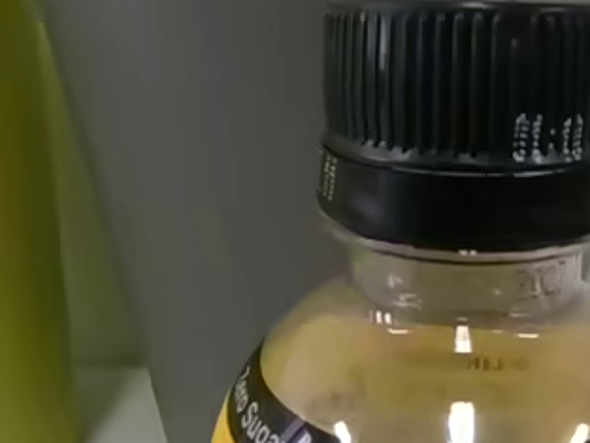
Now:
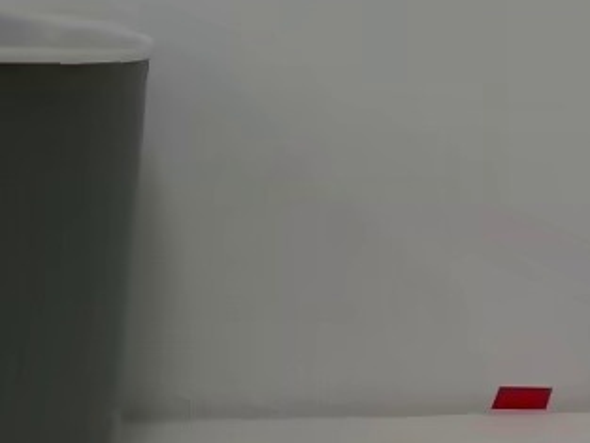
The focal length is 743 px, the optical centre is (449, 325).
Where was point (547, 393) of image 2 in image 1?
out of view
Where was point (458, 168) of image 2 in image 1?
out of view
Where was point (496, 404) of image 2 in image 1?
out of view
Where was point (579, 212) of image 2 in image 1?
out of view
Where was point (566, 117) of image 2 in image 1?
out of view
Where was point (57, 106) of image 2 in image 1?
out of view
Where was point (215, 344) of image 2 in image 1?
out of view
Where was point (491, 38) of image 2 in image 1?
out of view
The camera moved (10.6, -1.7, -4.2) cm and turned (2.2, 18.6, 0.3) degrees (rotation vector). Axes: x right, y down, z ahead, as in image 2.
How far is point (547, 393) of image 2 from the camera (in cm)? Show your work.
In image 1: out of view, so can't triangulate
Depth by eye ≈ 55.2 cm
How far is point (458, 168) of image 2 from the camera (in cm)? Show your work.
In image 1: out of view, so can't triangulate
Depth by eye ≈ 45.0 cm
